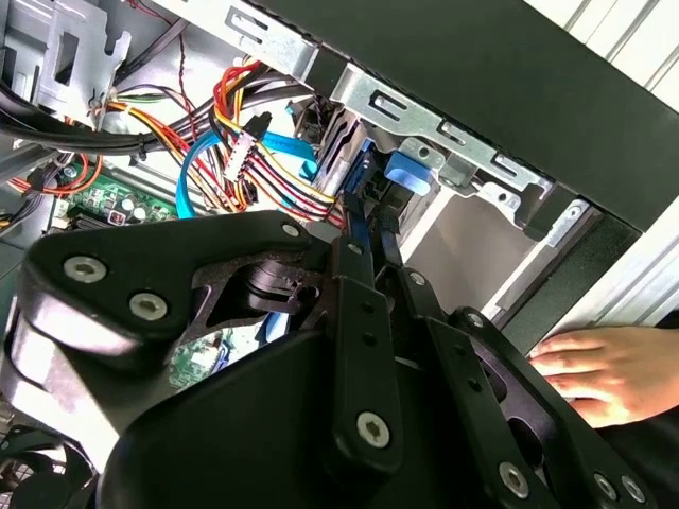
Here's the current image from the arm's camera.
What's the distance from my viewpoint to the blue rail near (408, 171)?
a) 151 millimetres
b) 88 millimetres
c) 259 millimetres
a)
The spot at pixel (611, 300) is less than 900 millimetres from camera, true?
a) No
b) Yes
b)
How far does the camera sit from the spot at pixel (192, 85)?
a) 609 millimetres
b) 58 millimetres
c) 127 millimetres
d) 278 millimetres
d)
